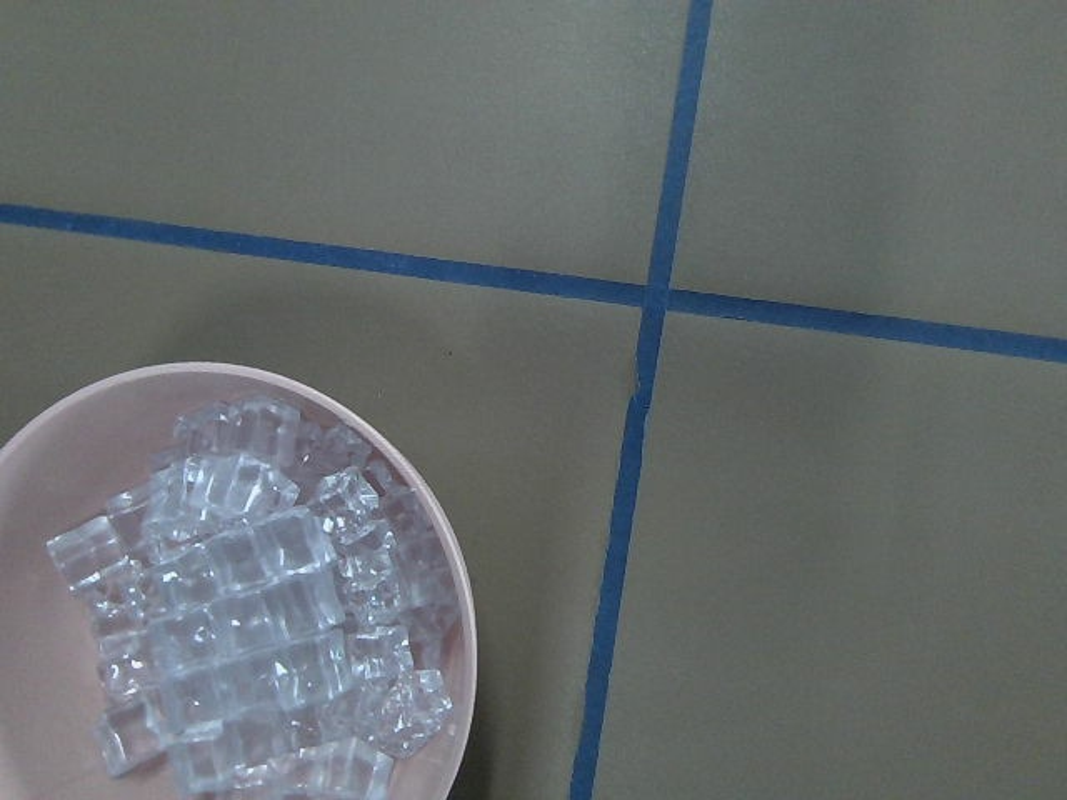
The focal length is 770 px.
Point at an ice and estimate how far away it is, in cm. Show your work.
Location: (127, 737)
Edge pixels: (117, 705), (139, 764)
Apparent span = √((139 - 117)² + (764 - 705)²) = 63 px
Actual span ≈ 2.6 cm
Depth = focal length × actual span / apparent span = 770 × 2.6 / 63 = 31.8 cm
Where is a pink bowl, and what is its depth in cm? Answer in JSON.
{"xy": [87, 449], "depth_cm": 30.1}
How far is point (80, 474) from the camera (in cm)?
31.0
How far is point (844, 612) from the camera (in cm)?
33.5
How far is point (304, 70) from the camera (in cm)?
37.1
